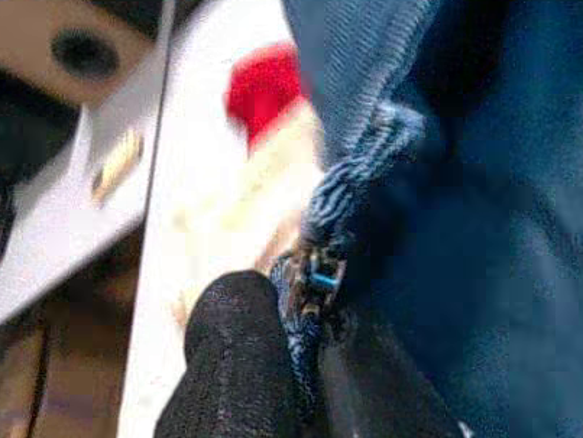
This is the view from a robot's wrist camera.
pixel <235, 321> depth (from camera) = 7 cm
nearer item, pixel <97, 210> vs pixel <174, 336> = pixel <174, 336>
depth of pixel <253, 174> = 58 cm
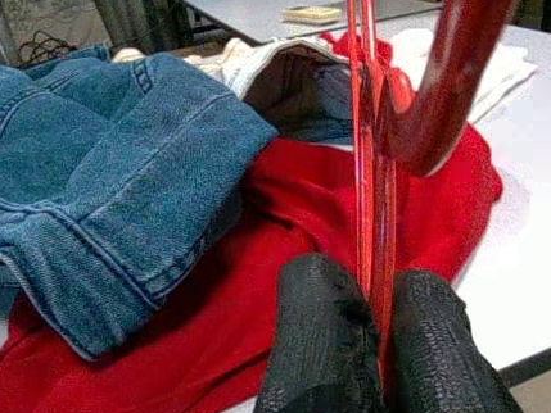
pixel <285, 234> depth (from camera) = 28 cm
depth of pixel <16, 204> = 26 cm
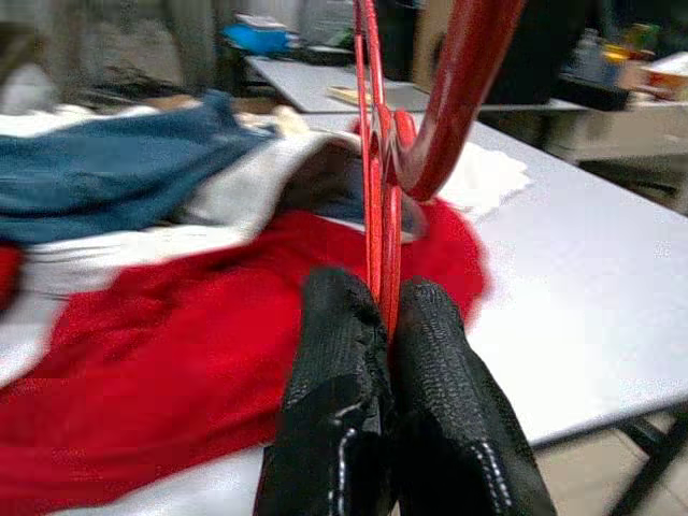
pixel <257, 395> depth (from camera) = 22 cm
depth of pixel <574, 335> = 30 cm
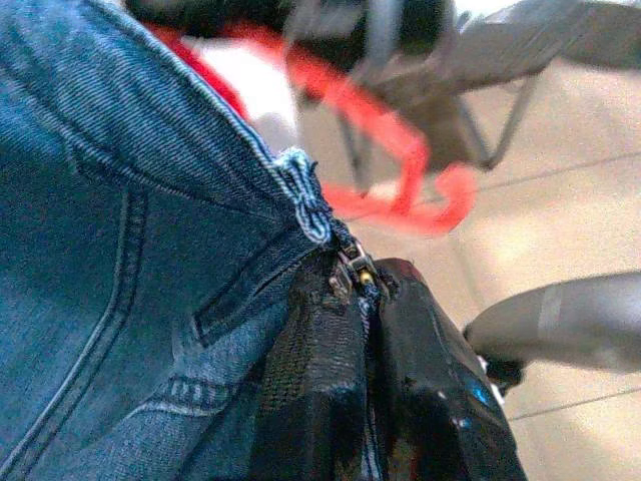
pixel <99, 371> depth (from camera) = 17 cm
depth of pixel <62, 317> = 17 cm
